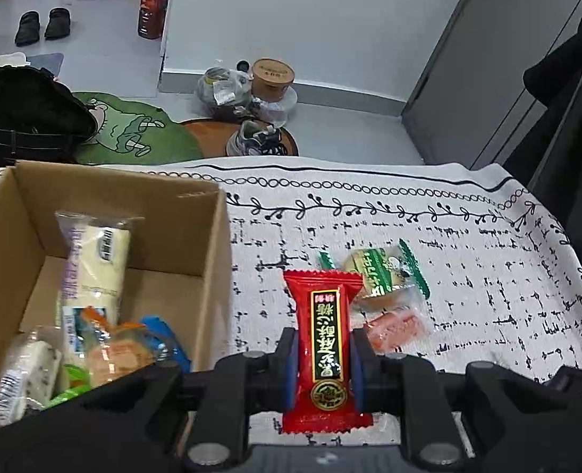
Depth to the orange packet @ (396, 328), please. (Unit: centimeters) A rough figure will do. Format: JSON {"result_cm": 28}
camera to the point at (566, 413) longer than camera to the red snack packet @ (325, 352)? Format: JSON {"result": false}
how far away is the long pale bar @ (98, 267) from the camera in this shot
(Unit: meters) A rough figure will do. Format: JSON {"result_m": 0.22}
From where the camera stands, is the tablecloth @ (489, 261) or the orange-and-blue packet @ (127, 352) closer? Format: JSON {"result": "orange-and-blue packet"}
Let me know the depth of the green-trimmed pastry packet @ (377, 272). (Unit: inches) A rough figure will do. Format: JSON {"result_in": 12}
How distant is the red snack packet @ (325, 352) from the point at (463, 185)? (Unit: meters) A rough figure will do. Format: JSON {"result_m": 0.38}
